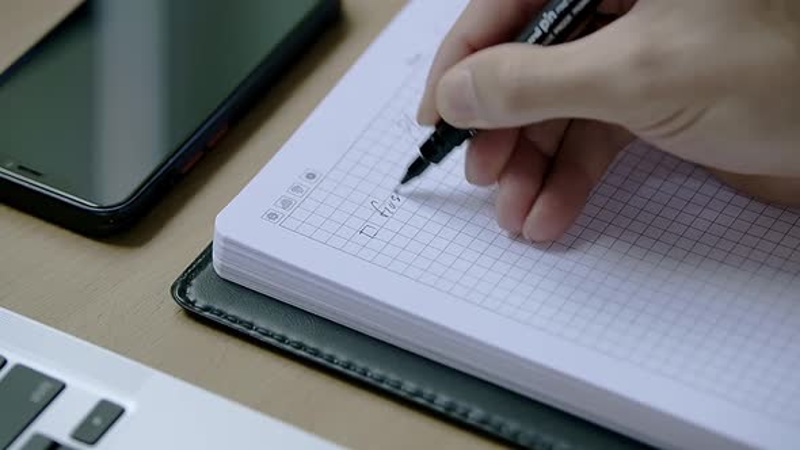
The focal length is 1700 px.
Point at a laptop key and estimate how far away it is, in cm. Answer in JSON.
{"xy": [98, 422], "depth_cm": 40.4}
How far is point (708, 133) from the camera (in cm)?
41.7
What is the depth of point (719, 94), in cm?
40.9
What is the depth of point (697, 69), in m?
0.407
